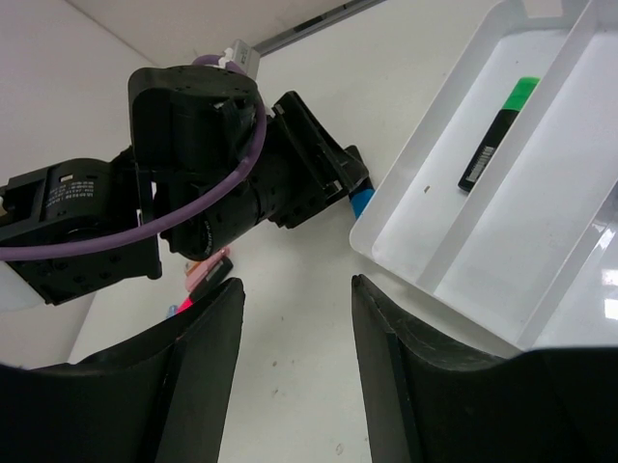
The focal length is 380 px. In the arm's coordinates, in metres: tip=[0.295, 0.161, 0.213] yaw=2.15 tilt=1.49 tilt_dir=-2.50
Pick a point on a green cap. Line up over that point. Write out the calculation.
Green cap: at (521, 93)
Going straight down, the gripper lands at: (467, 374)
Offset right in the picture ≈ 0.103 m
Offset up in the picture ≈ 0.201 m
Picture right, in the arm's axes = (cos(yaw), sin(yaw)) = (cos(2.15), sin(2.15)) = (-0.547, 0.837)
Picture up, in the arm's axes = (-sin(yaw), cos(yaw)) = (-0.837, -0.547)
Move = offset right × picture right + offset up × picture up = 0.103 × (-0.547, 0.837) + 0.201 × (-0.837, -0.547) = (-0.225, -0.024) m
Goal = tip + move = (0.295, 0.161) + (-0.225, -0.024) = (0.070, 0.137) m
Length of the move = √((-0.225)² + (-0.024)²) = 0.226 m
Lined up before moving (within 0.02 m)? 0.226 ≥ 0.02, so no
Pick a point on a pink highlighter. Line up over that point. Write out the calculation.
Pink highlighter: at (198, 280)
Going straight down, the gripper lands at: (467, 374)
Offset right in the picture ≈ -0.324 m
Offset up in the picture ≈ 0.174 m
Picture right, in the arm's axes = (cos(yaw), sin(yaw)) = (cos(2.15), sin(2.15)) = (-0.547, 0.837)
Picture up, in the arm's axes = (-sin(yaw), cos(yaw)) = (-0.837, -0.547)
Move = offset right × picture right + offset up × picture up = -0.324 × (-0.547, 0.837) + 0.174 × (-0.837, -0.547) = (0.032, -0.366) m
Goal = tip + move = (0.295, 0.161) + (0.032, -0.366) = (0.327, -0.205) m
Length of the move = √(0.032² + (-0.366)²) = 0.367 m
Lined up before moving (within 0.02 m)? 0.367 ≥ 0.02, so no
